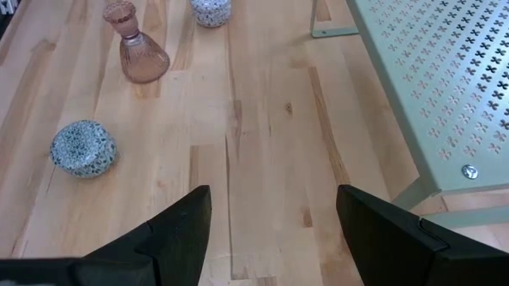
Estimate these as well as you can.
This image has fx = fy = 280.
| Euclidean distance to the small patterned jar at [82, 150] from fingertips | 0.273 meters |
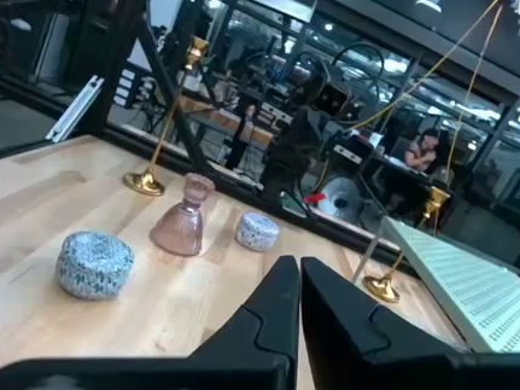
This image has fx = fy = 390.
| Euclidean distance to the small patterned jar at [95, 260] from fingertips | 0.275 meters |
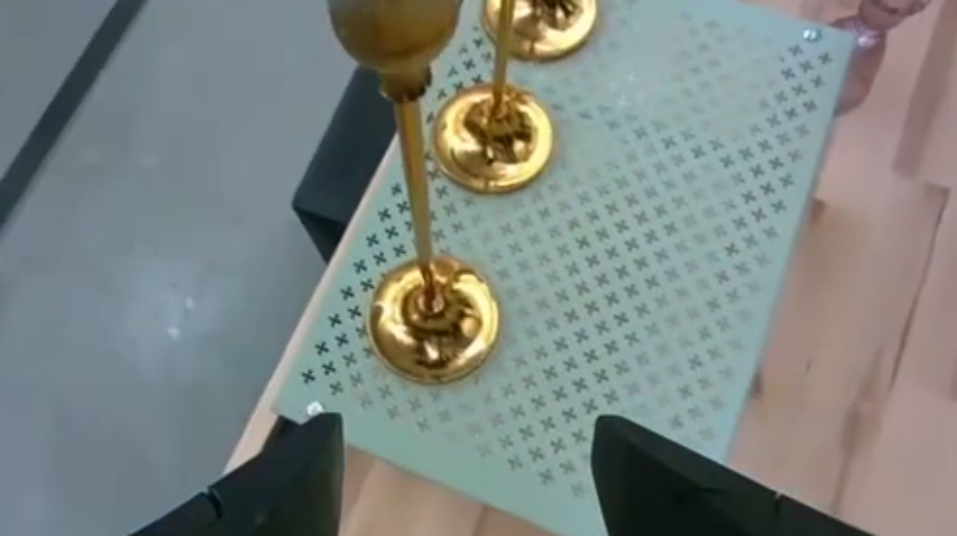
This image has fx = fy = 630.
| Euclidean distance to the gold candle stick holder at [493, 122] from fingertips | 0.263 meters |
